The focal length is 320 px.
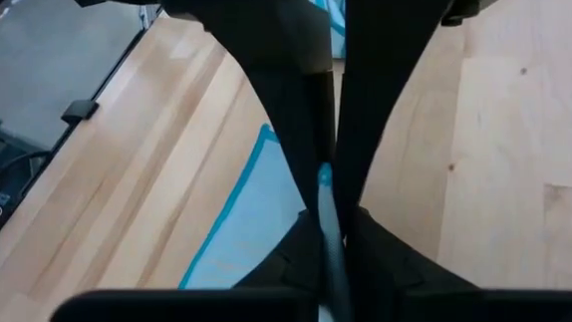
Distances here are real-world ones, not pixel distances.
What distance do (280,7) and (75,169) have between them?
0.367 meters

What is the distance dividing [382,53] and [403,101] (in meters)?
0.175

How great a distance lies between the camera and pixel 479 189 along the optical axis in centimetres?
17.7

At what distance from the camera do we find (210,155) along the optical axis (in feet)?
0.931

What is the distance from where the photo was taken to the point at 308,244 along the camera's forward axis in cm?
7.6

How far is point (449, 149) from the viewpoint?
19.9 cm

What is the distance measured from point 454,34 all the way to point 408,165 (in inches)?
4.95

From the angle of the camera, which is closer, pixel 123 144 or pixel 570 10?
pixel 570 10

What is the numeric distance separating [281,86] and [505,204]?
152mm

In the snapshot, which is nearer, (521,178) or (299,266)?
(299,266)

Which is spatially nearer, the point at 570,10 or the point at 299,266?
the point at 299,266

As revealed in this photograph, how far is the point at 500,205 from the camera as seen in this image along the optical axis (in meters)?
0.168

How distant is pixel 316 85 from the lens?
91mm

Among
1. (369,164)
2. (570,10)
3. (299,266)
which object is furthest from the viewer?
(570,10)

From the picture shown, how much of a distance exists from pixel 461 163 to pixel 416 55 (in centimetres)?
14.5

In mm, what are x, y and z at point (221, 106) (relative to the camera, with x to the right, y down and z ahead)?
(-62, -53, 316)

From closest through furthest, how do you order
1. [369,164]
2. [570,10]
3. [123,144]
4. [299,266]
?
[299,266]
[369,164]
[570,10]
[123,144]

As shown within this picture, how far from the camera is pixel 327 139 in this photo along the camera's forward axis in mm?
96

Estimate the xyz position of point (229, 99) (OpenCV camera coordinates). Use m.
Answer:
(-0.054, -0.060, 0.317)

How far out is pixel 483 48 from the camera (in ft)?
0.759

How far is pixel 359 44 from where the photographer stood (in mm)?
72

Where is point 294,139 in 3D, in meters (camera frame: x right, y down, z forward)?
(0.003, -0.006, 0.090)
